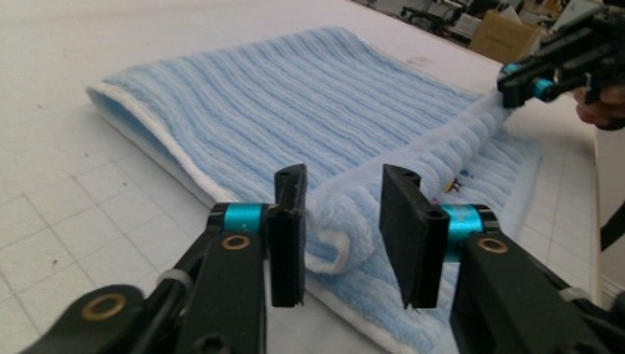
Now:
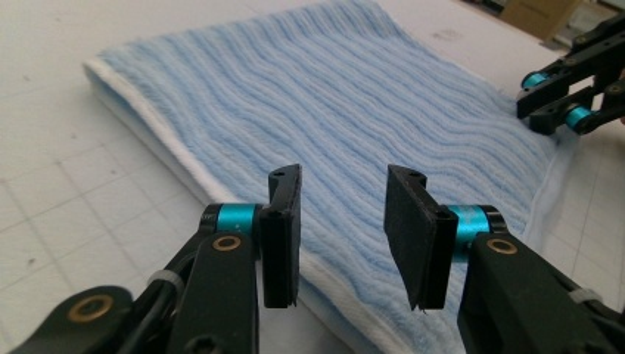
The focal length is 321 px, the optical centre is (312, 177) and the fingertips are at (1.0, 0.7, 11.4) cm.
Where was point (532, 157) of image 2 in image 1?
[504, 158]
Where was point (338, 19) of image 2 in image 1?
[310, 42]
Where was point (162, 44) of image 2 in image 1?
[158, 65]
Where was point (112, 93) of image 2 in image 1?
[120, 112]
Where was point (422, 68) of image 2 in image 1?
[386, 82]
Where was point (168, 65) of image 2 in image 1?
[165, 82]
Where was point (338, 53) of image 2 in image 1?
[310, 71]
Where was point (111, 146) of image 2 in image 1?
[121, 162]
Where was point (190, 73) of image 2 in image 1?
[183, 86]
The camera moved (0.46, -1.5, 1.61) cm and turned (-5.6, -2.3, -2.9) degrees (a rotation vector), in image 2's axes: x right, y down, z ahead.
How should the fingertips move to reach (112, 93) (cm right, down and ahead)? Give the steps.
Match in image 1: (120, 112)
Lens distortion: small
With the camera's turn undone = (120, 112) rotated by (5.6, 2.3, 2.9) degrees = (137, 71)
Disparity in x = 137 - 112 = 25 px
Pixels from centre = 137 - 312 = -175 px
Depth = (focal length · move right - pixels from centre · move ahead) / disparity = (321 · 0.46 - (-175) · 1.61) / 25 = (147.66 - (-281.75)) / 25 = 429.41 / 25 = 17.2 cm
Right of the camera = (x - centre x) · depth / focal length = (112 - 312) · 17.2 / 321 = -10.7 cm
Down from the camera = (y - centre y) · depth / focal length = (93 - 177) · 17.2 / 321 = -4.5 cm
Offset = (right, down, depth) - fingertips = (-10.7, -4.5, 17.2) - (1.0, 0.7, 11.4) = (-11.7, -5.2, 5.8) cm
Is that point where the fingertips would close? no
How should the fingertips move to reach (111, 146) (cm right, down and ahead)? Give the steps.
Match in image 1: (121, 162)
Lens distortion: small
With the camera's turn undone = (121, 162) rotated by (5.6, 2.3, 2.9) degrees = (138, 122)
Disparity in x = 138 - 111 = 27 px
Pixels from centre = 138 - 312 = -174 px
Depth = (focal length · move right - pixels from centre · move ahead) / disparity = (321 · 0.46 - (-174) · 1.61) / 27 = (147.66 - (-280.14)) / 27 = 427.8 / 27 = 15.8 cm
Right of the camera = (x - centre x) · depth / focal length = (111 - 312) · 15.8 / 321 = -9.9 cm
Down from the camera = (y - centre y) · depth / focal length = (146 - 177) · 15.8 / 321 = -1.5 cm
Offset = (right, down, depth) - fingertips = (-9.9, -1.5, 15.8) - (1.0, 0.7, 11.4) = (-10.9, -2.2, 4.4) cm
Is that point where the fingertips would close? no
